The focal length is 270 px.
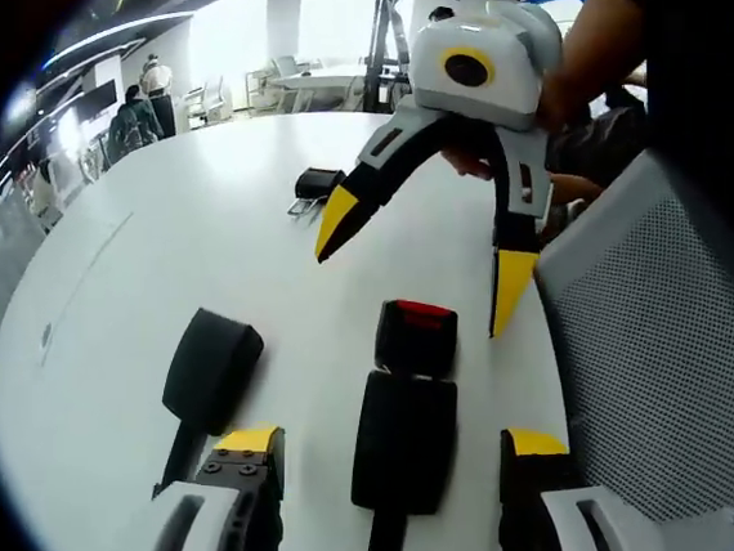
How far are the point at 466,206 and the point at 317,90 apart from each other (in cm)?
236.5

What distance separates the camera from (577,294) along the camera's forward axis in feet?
0.63

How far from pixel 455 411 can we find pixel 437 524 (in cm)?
7.2

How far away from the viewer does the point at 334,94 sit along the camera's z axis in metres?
2.19

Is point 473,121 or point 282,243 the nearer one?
point 473,121

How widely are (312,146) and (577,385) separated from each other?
1.574 ft

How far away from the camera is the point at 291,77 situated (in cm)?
156.3

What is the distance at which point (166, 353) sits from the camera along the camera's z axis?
168 millimetres

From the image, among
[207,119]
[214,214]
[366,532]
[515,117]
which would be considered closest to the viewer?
[366,532]

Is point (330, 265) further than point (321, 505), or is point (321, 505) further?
point (330, 265)

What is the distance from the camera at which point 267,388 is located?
0.518 ft

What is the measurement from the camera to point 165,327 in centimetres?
18.4

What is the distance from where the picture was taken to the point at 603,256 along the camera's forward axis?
0.17m

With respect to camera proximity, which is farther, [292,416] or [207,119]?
[207,119]

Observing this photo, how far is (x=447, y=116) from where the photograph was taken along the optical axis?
6.18 inches

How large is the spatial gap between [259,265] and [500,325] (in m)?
0.20

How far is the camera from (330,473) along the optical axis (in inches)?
4.87

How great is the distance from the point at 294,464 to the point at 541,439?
0.13 metres

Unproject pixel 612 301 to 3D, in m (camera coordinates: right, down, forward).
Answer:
(0.197, 0.016, 0.153)

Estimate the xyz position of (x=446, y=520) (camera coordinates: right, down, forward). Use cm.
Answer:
(4.2, 13.7, 10.1)

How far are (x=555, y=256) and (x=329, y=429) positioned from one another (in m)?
0.26

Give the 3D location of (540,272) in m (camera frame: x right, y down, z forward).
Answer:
(0.179, -0.007, 0.243)

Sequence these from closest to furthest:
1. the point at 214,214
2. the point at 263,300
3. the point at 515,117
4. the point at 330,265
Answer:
the point at 515,117 < the point at 263,300 < the point at 330,265 < the point at 214,214
